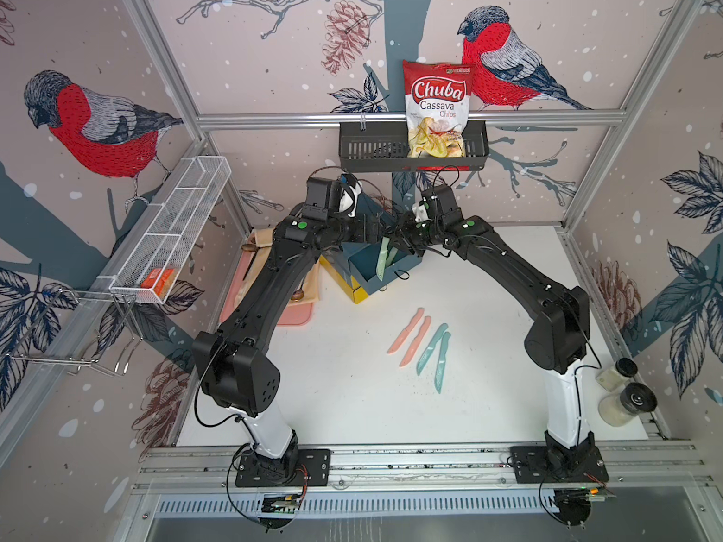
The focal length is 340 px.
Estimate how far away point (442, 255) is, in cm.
74.4
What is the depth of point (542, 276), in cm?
57.5
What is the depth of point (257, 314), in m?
0.478
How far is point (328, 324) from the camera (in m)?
0.979
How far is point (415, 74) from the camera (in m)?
0.837
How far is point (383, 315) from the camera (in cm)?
99.7
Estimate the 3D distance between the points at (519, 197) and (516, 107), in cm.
34.7
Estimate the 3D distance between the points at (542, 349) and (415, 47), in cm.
76.0
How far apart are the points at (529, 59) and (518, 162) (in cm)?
32.5
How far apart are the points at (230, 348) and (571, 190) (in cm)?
118.8
